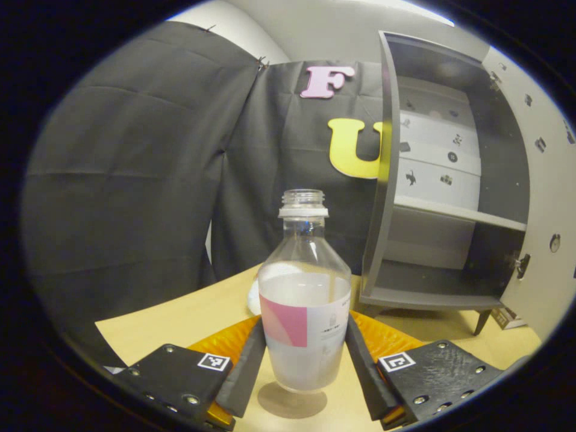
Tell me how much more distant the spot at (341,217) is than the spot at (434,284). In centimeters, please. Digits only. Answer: 44.2
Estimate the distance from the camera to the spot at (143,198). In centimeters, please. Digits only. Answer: 61.9
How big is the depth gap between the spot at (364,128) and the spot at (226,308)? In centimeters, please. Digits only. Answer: 32.8
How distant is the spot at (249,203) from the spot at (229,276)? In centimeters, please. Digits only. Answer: 50.3
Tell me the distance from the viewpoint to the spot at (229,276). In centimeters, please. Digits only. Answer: 105.0
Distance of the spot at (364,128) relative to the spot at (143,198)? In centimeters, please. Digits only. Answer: 102.6
